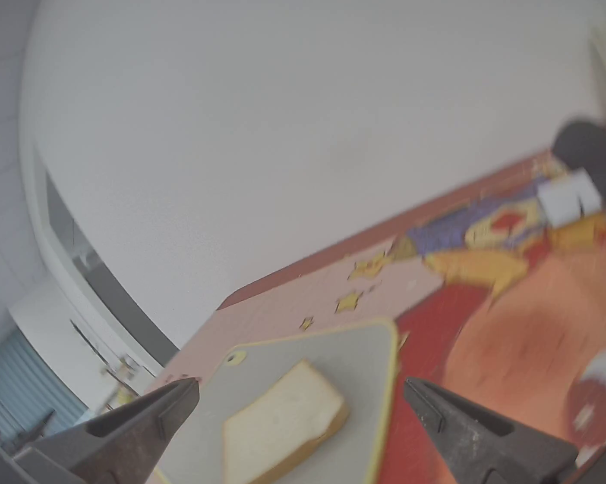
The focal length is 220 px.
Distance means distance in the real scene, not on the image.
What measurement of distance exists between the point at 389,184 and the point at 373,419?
37.2 centimetres

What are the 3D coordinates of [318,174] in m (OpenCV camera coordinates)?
(0.030, -0.132, 0.431)

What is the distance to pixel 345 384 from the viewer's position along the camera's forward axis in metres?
0.15

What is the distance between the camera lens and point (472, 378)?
98 mm

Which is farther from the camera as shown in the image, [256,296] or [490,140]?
[256,296]

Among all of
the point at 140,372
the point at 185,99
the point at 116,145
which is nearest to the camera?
the point at 185,99

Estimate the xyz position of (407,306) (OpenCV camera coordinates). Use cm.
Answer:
(9.8, 5.8, 19.2)

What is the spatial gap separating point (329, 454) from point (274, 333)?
0.660 feet

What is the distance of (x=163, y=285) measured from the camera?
0.85 metres

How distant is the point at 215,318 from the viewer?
0.55 meters

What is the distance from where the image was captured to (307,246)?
0.51 meters

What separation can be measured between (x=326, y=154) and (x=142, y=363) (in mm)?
2994

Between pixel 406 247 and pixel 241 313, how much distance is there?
35.8 centimetres

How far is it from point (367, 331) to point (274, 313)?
0.20 meters

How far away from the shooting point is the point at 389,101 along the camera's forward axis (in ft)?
1.08

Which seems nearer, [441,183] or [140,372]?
[441,183]

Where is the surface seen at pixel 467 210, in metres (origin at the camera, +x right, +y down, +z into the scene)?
(0.224, -0.049, 0.266)

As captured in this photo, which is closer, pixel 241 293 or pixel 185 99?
pixel 185 99

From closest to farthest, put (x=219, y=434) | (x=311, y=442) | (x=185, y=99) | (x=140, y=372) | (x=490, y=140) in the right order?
(x=311, y=442) < (x=219, y=434) < (x=490, y=140) < (x=185, y=99) < (x=140, y=372)

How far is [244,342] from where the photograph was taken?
32.5 centimetres

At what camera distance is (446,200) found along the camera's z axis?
333mm

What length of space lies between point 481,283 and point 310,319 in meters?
0.20

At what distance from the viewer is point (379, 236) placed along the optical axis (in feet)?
1.23
